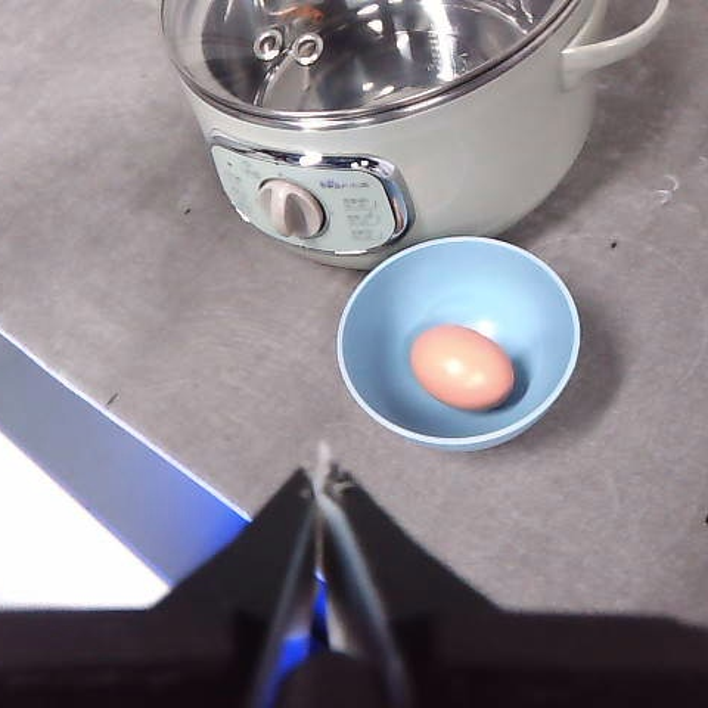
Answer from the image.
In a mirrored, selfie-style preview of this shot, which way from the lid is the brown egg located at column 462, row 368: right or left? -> left
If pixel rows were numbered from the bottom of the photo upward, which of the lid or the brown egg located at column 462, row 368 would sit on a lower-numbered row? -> the brown egg
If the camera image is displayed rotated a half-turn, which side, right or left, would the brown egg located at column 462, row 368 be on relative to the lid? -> left
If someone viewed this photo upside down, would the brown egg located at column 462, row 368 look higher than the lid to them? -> yes
